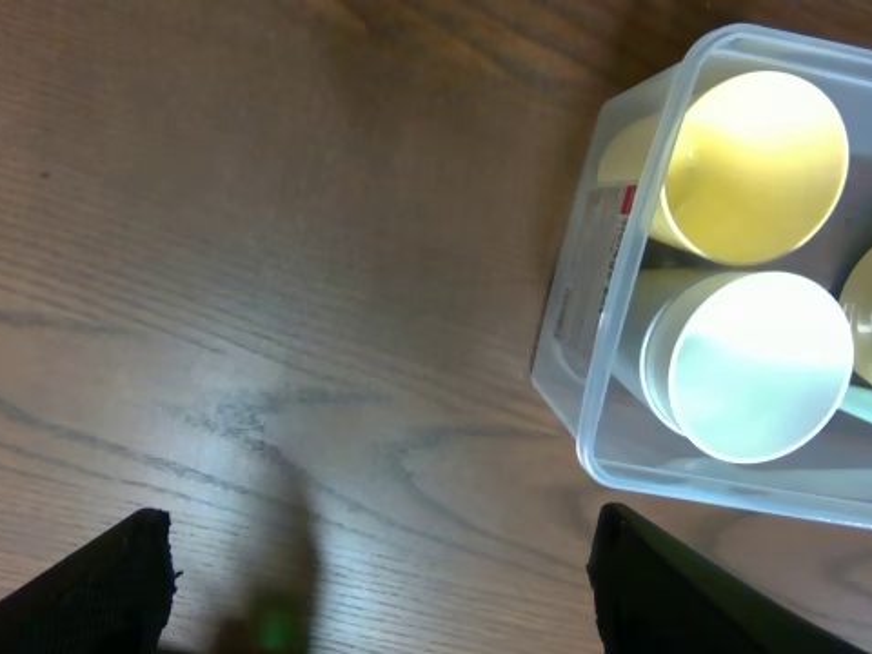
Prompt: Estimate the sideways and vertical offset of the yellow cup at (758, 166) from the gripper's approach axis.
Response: You'd move 17.8 centimetres to the right and 2.1 centimetres up.

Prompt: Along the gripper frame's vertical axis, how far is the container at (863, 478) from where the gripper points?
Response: For the arm to point straight at the container at (863, 478), its up/down shift in the tool frame is 17.6 centimetres down.

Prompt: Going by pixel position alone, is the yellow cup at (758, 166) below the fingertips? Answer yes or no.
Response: No.

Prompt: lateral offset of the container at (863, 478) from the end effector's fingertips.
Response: 31.3 centimetres to the right, more or less.

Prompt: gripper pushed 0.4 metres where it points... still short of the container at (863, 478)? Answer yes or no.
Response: No.

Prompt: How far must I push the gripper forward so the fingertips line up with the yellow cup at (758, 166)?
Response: Still 20.3 centimetres.

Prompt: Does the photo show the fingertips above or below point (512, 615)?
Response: In the photo, the fingertips are above point (512, 615).

